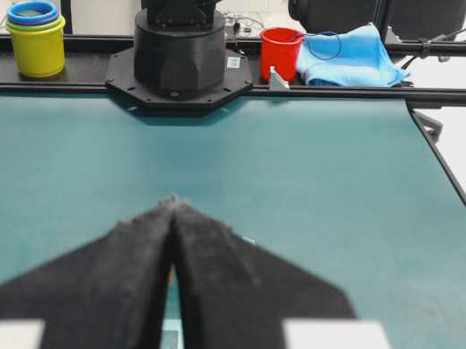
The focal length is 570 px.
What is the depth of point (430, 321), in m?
0.42
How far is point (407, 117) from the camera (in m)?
0.69
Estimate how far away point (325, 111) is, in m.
0.70
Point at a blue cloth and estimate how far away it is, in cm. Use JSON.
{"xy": [348, 57], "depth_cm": 78.6}
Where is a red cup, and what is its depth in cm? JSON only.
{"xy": [281, 52], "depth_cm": 72.5}
